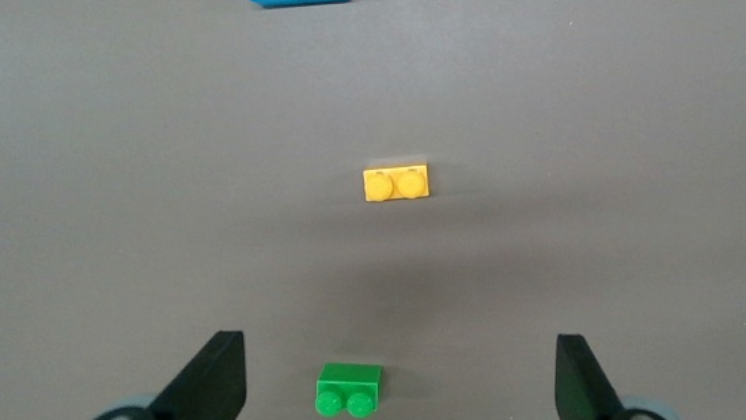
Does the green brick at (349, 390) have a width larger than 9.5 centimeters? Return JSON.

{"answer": false}

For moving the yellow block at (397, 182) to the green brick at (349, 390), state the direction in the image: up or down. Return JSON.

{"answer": "down"}

